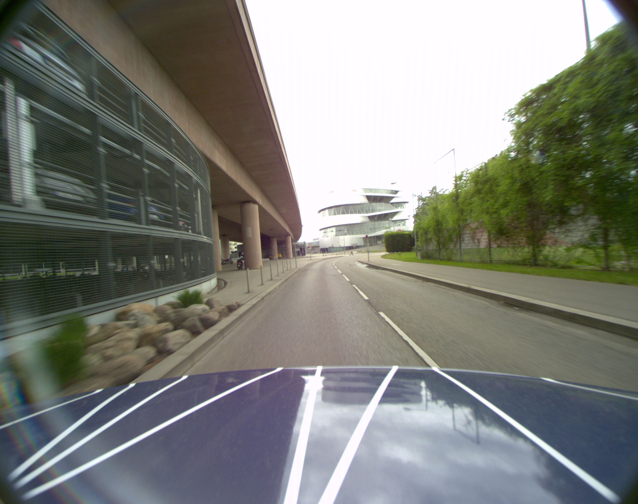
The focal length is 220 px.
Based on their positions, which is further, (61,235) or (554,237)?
(554,237)

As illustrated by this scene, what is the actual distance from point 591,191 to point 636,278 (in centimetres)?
328

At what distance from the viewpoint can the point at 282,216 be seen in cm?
4809

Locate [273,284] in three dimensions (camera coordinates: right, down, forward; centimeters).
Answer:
(-234, 150, 1110)

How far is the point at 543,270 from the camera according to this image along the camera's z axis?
1026cm

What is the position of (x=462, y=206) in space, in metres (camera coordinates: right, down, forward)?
(9.33, -3.13, 14.65)

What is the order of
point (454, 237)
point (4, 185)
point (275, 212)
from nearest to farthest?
point (4, 185)
point (454, 237)
point (275, 212)

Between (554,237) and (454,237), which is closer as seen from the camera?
(554,237)

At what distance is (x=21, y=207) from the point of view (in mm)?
3654

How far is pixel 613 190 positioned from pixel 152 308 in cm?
1491

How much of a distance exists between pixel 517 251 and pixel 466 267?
2752mm

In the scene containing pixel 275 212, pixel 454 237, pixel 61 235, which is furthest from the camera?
pixel 275 212

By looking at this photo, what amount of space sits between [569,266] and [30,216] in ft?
53.3

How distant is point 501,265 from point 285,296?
40.2 ft

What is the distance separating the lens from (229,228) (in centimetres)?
5851

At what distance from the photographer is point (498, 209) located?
1166 centimetres

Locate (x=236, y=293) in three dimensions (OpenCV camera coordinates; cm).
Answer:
(-354, 165, 945)

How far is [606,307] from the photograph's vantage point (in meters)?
4.89

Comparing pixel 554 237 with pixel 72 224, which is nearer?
pixel 72 224

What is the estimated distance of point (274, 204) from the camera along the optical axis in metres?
38.2

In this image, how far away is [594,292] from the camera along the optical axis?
19.6 feet

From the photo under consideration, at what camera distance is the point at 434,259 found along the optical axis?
19133 mm

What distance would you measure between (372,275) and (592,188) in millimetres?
10161
